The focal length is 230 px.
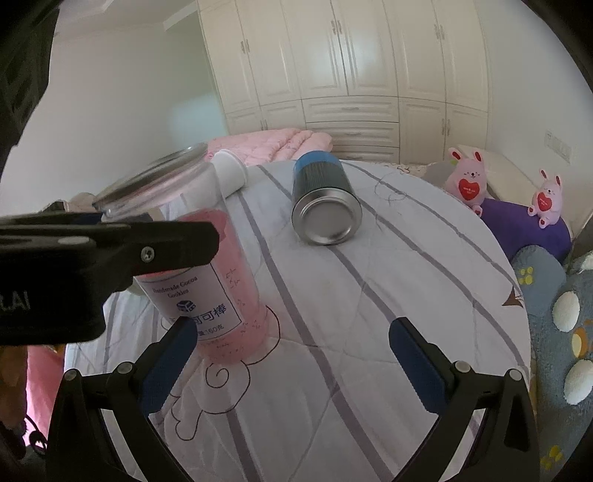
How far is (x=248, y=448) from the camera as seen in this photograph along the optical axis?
0.318ft

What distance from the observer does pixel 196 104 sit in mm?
2581

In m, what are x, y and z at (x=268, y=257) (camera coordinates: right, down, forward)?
(-0.023, 0.003, 0.222)

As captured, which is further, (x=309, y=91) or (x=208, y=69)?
(x=208, y=69)

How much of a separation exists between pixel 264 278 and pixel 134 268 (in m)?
0.143

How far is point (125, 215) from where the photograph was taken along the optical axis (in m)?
0.073

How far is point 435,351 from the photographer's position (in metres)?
0.071

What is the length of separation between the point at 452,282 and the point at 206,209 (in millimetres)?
188

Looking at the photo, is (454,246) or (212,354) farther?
(454,246)

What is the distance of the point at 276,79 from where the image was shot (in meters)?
1.520

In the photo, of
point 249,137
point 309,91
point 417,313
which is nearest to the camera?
point 417,313

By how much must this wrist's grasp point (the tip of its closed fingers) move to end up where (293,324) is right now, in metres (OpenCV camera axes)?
(0.000, 0.015, 0.032)

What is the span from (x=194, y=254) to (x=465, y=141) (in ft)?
6.873

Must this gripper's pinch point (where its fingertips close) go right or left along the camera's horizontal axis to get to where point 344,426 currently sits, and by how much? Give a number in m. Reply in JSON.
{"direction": "right", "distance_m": 0.029}

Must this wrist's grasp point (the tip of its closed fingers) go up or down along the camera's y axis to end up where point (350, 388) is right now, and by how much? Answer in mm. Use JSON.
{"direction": "down", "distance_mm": 44}

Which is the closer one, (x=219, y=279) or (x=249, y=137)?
(x=219, y=279)

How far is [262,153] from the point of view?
41.86 inches

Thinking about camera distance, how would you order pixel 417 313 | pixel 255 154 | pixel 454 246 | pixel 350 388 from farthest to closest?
pixel 255 154 > pixel 454 246 > pixel 417 313 > pixel 350 388

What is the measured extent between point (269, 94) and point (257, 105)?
0.160 m

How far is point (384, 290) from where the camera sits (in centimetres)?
16.8

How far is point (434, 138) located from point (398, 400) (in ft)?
6.500

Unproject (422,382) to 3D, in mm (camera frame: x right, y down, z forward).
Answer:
(50, 49, 67)

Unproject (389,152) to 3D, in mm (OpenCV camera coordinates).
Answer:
(810, -848, 1655)

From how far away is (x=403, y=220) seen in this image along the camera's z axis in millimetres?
227

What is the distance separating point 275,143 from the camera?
1183mm

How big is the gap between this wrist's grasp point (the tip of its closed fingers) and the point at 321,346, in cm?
3.5

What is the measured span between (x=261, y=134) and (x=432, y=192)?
141.9 cm
